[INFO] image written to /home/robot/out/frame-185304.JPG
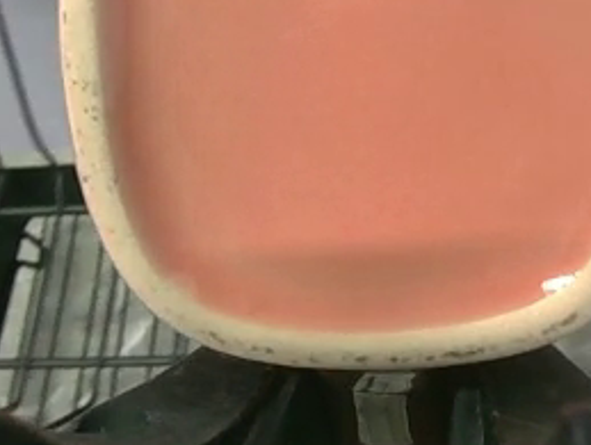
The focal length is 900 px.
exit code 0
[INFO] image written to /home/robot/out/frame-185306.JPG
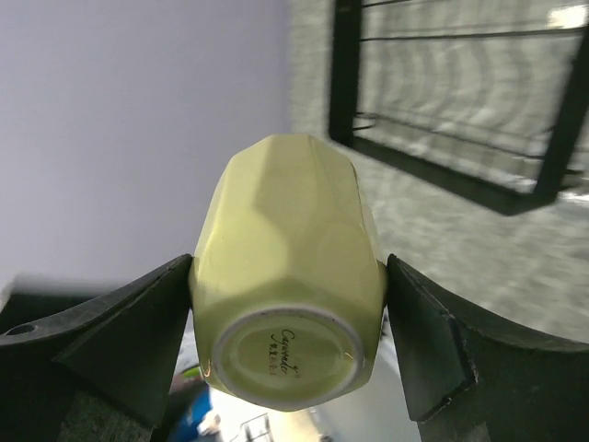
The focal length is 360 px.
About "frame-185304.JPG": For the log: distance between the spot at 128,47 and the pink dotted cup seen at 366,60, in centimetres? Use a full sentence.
The actual distance between the spot at 128,47 and the pink dotted cup seen at 366,60 is close to 2 centimetres.
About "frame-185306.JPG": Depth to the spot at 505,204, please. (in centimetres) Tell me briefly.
The depth at the spot at 505,204 is 29 centimetres.
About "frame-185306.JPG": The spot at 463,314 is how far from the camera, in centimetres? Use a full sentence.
From the look of it, the spot at 463,314 is 8 centimetres from the camera.
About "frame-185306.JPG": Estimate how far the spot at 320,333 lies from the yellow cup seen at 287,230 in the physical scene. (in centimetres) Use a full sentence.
A straight line from the yellow cup seen at 287,230 to the spot at 320,333 would be 3 centimetres long.
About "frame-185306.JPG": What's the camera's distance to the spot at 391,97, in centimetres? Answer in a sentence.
The distance from the camera to the spot at 391,97 comes out to 46 centimetres.
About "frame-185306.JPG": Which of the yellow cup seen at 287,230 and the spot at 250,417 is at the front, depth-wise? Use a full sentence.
Comparing how far the yellow cup seen at 287,230 and the spot at 250,417 are from the camera, the nearer is the yellow cup seen at 287,230.
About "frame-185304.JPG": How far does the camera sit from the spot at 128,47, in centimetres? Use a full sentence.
The camera is separated from the spot at 128,47 by 8 centimetres.
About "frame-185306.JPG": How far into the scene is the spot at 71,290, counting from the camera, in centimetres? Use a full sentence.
Looking through the camera, the spot at 71,290 is about 25 centimetres away.
